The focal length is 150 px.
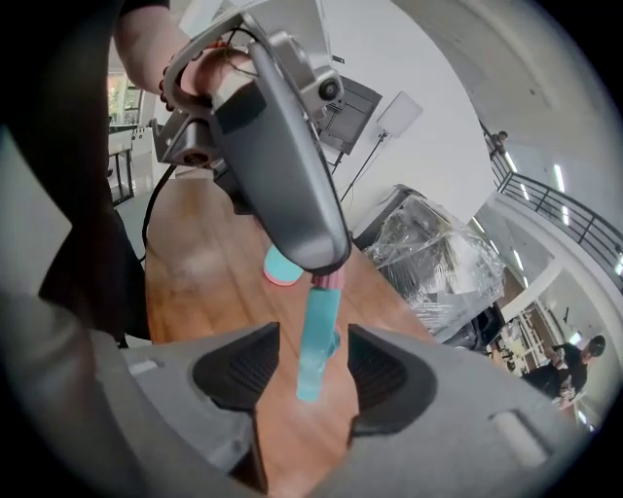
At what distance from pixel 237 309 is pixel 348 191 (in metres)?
1.63

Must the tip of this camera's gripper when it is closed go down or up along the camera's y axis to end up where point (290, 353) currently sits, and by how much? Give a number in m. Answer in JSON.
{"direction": "down", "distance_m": 0.114}

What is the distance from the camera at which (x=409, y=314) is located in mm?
403

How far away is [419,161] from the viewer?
1.26 meters

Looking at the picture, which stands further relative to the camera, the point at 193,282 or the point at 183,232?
the point at 183,232

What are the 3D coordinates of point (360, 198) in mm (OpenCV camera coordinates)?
(551, -593, 1607)

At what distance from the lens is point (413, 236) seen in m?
0.52

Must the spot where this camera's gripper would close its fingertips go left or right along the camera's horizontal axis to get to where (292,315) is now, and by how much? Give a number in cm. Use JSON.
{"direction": "left", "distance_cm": 3.1}

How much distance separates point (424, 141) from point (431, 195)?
65.4 centimetres

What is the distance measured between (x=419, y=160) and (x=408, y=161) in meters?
0.14

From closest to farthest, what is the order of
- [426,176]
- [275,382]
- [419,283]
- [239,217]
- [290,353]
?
[275,382]
[290,353]
[239,217]
[419,283]
[426,176]

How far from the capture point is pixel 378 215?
1423 mm

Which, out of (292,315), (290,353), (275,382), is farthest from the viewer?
(292,315)

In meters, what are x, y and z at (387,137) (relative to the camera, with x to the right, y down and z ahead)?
(0.741, -1.115, 1.154)

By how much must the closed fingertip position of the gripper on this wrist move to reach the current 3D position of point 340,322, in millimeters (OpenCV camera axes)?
(64, 98, 179)

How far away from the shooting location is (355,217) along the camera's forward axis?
176.3 centimetres

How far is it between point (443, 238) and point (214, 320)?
656 millimetres

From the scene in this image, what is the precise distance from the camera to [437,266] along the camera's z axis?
1.493 feet

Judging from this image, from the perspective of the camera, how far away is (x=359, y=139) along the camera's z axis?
121.2cm

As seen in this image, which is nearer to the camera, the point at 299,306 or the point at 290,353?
the point at 290,353

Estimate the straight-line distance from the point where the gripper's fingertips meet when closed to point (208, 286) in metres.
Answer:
0.21

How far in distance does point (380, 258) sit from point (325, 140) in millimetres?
1214

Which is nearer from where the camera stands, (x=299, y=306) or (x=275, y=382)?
(x=275, y=382)

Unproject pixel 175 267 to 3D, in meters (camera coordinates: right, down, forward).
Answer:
(-0.253, 0.033, 0.213)

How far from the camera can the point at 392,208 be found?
120.9 centimetres

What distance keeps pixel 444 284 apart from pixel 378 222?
1013 mm

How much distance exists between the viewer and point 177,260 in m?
0.22
